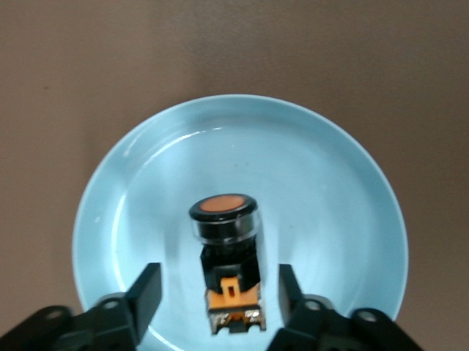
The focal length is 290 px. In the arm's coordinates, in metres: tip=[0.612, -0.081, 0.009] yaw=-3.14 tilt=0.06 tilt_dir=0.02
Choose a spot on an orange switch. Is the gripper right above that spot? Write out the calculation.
Orange switch: at (226, 245)
Where the gripper would land: (219, 285)
Offset right in the picture: about 0.008 m
Offset up in the picture: about 0.032 m
Picture right, in the arm's axes = (cos(yaw), sin(yaw)) = (cos(-3.14), sin(-3.14)) = (-1.000, -0.002)
Picture up, in the arm's axes = (-sin(yaw), cos(yaw)) = (0.002, -1.000)
Move = offset right * picture right + offset up * picture up = 0.008 * (-1.000, -0.002) + 0.032 * (0.002, -1.000) = (-0.008, -0.032) m
New position = tip + move = (0.612, -0.081) + (-0.008, -0.032) = (0.604, -0.113) m
Length of the move = sqrt((-0.008)^2 + (-0.032)^2) = 0.033 m
Lined up (within 0.02 m)? 0.033 >= 0.02, so no
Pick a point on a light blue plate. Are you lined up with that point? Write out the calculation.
Light blue plate: at (314, 183)
Where the gripper would land: (219, 285)
Offset right in the picture: about 0.056 m
Offset up in the picture: about 0.058 m
Picture right, in the arm's axes = (cos(yaw), sin(yaw)) = (cos(-3.14), sin(-3.14)) = (-1.000, -0.002)
Picture up, in the arm's axes = (-sin(yaw), cos(yaw)) = (0.002, -1.000)
Move = offset right * picture right + offset up * picture up = 0.056 * (-1.000, -0.002) + 0.058 * (0.002, -1.000) = (-0.056, -0.058) m
New position = tip + move = (0.612, -0.081) + (-0.056, -0.058) = (0.556, -0.139) m
Length of the move = sqrt((-0.056)^2 + (-0.058)^2) = 0.081 m
Lined up (within 0.02 m)? 0.081 >= 0.02, so no
